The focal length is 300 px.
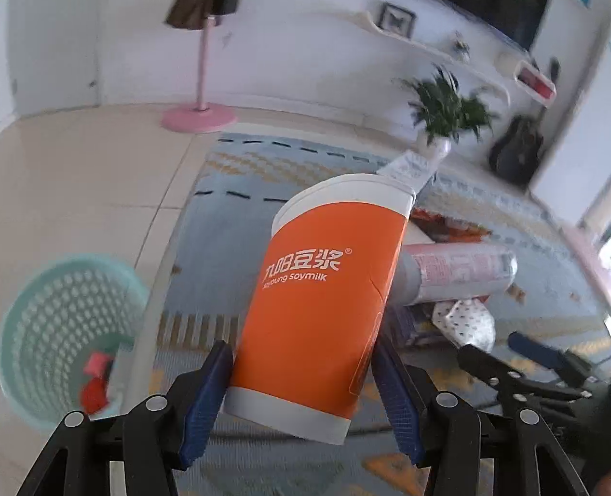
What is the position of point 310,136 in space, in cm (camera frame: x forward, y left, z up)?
(136.7, -2.4, 54.3)

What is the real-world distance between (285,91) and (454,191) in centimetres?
130.6

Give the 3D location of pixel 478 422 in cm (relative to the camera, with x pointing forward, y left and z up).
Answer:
(6.0, -4.7, -4.6)

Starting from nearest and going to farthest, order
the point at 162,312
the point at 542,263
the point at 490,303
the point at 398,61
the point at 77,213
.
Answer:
the point at 162,312 < the point at 490,303 < the point at 542,263 < the point at 77,213 < the point at 398,61

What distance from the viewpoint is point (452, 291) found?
0.685 feet

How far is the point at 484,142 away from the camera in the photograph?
1643 millimetres

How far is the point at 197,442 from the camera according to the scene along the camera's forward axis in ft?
0.222

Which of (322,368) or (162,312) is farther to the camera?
(162,312)

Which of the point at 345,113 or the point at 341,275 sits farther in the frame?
the point at 345,113

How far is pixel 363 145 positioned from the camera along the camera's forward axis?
4.680ft

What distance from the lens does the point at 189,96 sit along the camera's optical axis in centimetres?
140.0

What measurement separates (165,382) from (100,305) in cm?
36.5

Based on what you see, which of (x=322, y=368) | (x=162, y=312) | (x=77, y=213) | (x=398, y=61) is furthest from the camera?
(x=398, y=61)

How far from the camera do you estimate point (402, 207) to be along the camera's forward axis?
122 millimetres

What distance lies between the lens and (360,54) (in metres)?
1.305

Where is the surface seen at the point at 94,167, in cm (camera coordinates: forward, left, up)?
(91.3, 81.4, 33.2)

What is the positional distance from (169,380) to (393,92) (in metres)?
1.720

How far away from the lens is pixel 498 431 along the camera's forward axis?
6.0 centimetres

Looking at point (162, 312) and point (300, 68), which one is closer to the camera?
point (162, 312)

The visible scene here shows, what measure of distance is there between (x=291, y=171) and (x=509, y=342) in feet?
1.020

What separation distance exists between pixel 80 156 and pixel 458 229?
4.437ft

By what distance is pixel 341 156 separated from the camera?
1.375 feet

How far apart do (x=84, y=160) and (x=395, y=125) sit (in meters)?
1.622
